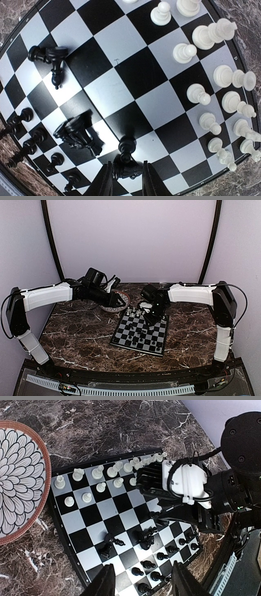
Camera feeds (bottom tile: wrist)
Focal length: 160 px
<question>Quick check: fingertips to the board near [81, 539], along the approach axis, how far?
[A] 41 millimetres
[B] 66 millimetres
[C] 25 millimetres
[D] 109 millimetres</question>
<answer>[D] 109 millimetres</answer>
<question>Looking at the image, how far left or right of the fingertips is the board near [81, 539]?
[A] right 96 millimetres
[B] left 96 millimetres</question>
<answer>[B] left 96 millimetres</answer>
